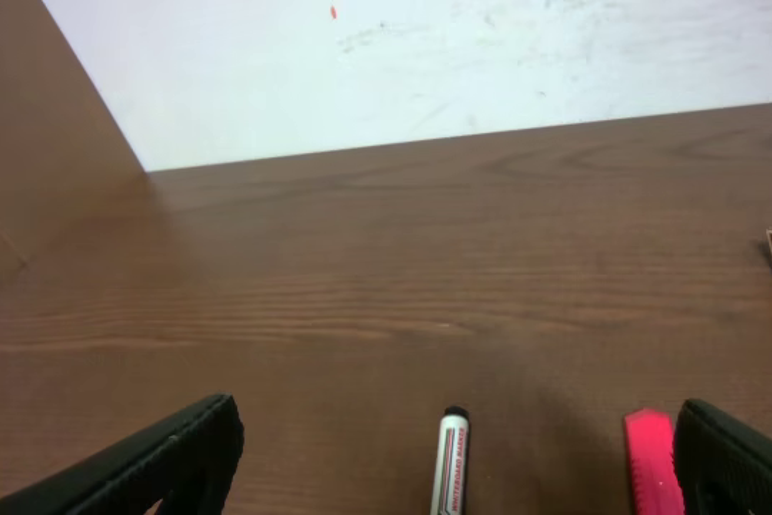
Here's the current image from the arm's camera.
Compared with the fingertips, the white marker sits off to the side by 0.2 centimeters left.
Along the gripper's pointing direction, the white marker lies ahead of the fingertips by 8.9 centimeters.
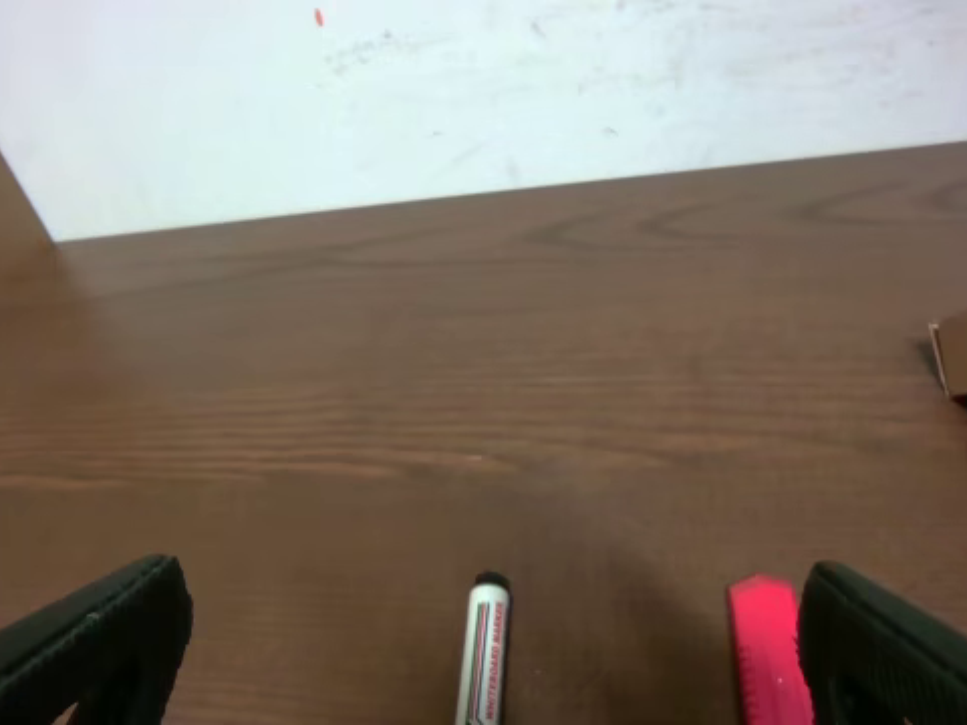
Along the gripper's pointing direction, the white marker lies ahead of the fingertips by 10.1 centimeters.
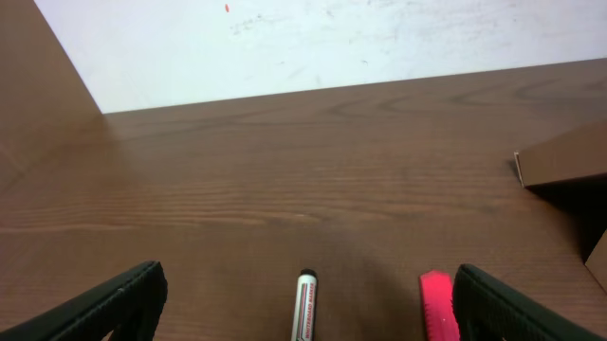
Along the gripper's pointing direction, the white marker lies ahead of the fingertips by 9.0 centimeters.
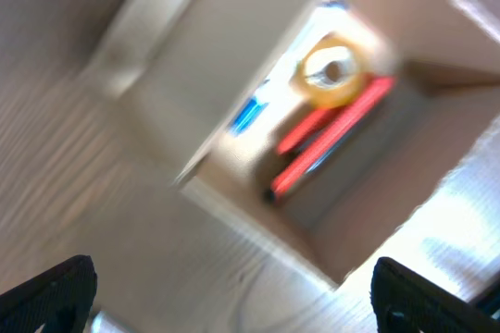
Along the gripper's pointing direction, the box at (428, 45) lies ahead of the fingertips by 17.6 centimeters.
